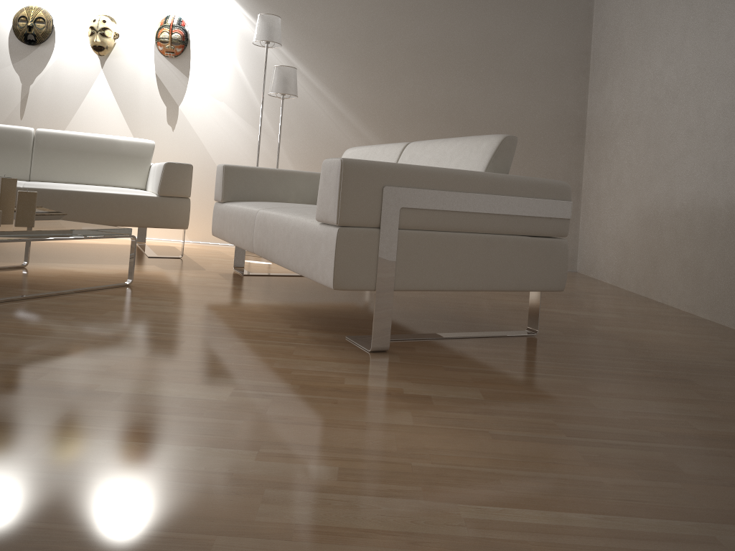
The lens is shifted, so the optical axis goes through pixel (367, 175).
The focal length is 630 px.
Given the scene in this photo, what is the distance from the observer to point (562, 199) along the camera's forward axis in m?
2.20

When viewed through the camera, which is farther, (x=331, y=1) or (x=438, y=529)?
(x=331, y=1)

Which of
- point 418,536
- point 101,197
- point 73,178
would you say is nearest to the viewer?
point 418,536

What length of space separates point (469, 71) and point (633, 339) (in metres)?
2.92

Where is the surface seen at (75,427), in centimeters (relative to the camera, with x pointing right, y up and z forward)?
(-54, -47, 117)

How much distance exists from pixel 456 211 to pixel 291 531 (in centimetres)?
127

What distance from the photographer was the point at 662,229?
355cm

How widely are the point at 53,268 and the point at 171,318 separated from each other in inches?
48.6

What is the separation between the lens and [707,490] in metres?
1.11

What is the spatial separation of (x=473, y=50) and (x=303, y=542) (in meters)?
4.44

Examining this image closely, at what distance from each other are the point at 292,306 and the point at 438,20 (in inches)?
122

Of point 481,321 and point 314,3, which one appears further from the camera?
point 314,3

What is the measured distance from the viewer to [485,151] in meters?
2.32

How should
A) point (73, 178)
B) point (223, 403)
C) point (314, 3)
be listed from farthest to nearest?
point (314, 3)
point (73, 178)
point (223, 403)

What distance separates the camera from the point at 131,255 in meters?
2.76

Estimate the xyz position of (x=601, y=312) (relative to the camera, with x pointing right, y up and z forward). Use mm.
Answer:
(1110, -653, 2986)

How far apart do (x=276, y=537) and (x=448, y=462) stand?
0.40 metres

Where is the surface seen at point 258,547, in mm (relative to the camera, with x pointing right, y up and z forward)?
(-143, -490, 826)

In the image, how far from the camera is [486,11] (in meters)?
4.94

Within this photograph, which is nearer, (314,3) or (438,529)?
(438,529)

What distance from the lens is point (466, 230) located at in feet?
6.67

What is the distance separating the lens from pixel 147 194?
364 cm

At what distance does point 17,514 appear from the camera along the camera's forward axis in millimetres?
862
